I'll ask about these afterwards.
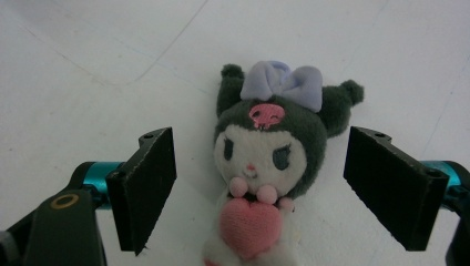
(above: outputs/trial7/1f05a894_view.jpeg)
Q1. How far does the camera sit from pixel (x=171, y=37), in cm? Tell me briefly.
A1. Roughly 20.0 centimetres from the viewpoint.

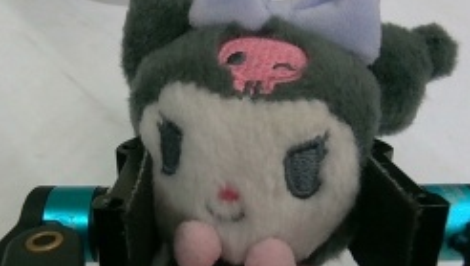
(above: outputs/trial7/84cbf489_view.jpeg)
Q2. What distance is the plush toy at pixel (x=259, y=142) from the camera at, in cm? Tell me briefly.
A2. Looks like 7.3 centimetres.

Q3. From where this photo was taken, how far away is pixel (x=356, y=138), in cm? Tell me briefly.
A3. Looks like 7.8 centimetres.

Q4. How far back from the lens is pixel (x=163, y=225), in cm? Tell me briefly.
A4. 8.3 centimetres, roughly.

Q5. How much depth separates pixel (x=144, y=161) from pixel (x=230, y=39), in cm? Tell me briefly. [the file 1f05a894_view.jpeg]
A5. It's 12.0 centimetres farther away.

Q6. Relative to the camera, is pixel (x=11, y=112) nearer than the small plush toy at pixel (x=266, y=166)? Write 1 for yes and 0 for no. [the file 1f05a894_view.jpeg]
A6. 0

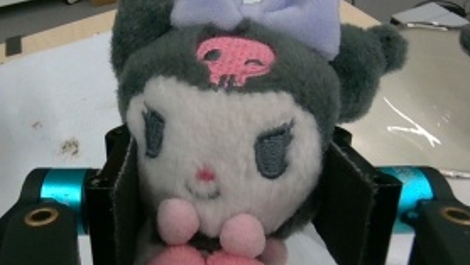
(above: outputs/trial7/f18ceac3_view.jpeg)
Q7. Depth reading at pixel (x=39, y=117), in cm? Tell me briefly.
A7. 35.3 centimetres or so.

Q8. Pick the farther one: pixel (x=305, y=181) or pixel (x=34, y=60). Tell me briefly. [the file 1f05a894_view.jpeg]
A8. Pixel (x=34, y=60).

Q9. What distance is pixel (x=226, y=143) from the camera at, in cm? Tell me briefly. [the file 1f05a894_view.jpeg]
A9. Roughly 12.7 centimetres.

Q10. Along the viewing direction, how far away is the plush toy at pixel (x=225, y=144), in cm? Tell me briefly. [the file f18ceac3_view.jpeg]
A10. Roughly 7.3 centimetres.

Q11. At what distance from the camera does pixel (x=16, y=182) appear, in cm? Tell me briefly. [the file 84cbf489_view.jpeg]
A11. 20.0 centimetres.

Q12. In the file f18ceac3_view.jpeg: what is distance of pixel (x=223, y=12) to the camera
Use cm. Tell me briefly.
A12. Estimated at 8.3 centimetres.

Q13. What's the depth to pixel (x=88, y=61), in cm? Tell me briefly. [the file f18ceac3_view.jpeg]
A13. 41.7 centimetres, roughly.

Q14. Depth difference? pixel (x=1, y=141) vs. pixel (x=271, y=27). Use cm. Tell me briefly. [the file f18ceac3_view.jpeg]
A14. Something like 24.7 centimetres.

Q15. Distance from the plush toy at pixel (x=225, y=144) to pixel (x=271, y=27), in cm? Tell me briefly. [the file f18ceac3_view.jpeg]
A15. 3.0 centimetres or so.

